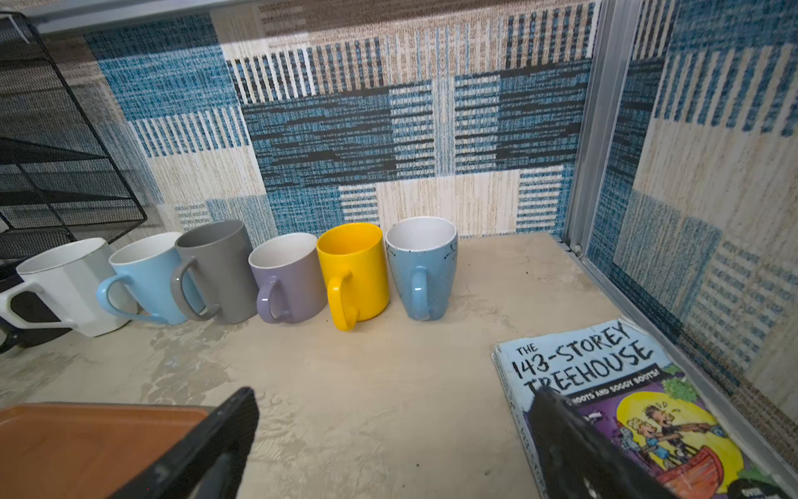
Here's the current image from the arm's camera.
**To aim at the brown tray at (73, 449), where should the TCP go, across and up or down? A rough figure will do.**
291 mm to the left / 183 mm down.

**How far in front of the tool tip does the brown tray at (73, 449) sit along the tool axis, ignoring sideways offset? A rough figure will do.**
91 mm.

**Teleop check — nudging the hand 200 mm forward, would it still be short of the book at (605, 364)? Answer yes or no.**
No.

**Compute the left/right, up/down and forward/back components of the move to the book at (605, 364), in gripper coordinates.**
183 mm to the right / 106 mm down / 108 mm forward.

